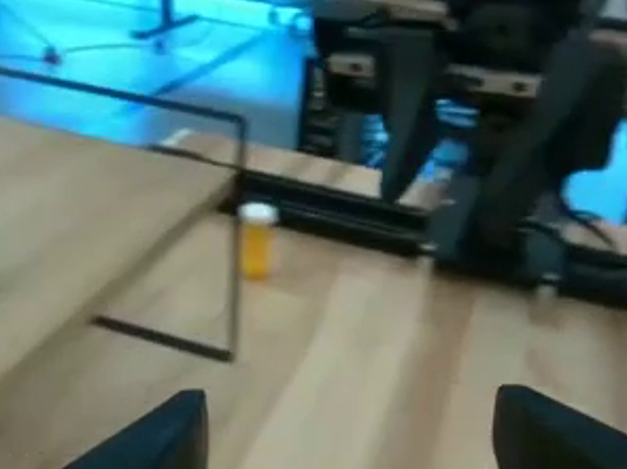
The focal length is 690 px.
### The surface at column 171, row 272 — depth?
About 58.5 centimeters.

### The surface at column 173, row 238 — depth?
About 35.8 centimeters.

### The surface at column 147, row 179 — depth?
About 40.2 centimeters.

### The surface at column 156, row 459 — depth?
About 7.6 centimeters.

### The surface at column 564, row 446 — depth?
About 8.3 centimeters.

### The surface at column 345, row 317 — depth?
About 55.4 centimeters.

